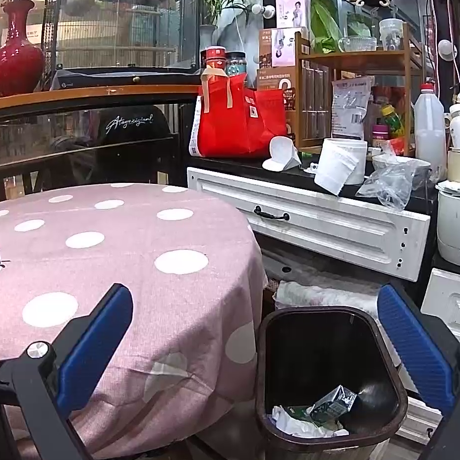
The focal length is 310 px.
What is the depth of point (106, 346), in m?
0.080
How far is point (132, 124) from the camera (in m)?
1.487
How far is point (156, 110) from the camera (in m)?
1.556
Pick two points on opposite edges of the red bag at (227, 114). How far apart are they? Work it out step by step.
Real size: about 30.7 cm
Edges: (195, 110), (285, 124)
Size in the image = sqrt((285 - 195)^2 + (124 - 110)^2) = 91 px
